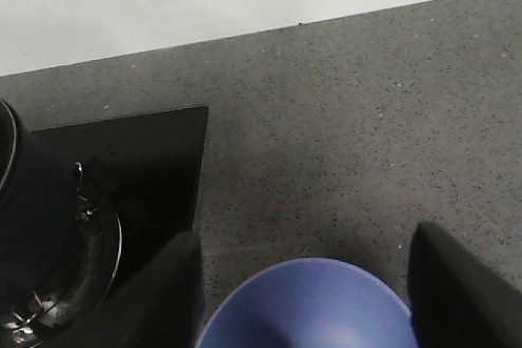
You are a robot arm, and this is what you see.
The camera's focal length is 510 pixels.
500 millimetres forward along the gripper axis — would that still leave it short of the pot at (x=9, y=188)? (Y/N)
N
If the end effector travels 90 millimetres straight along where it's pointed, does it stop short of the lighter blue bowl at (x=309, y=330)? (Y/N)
Y
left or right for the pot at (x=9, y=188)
left
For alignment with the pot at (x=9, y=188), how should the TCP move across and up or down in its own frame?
left 196 millimetres and down 90 millimetres
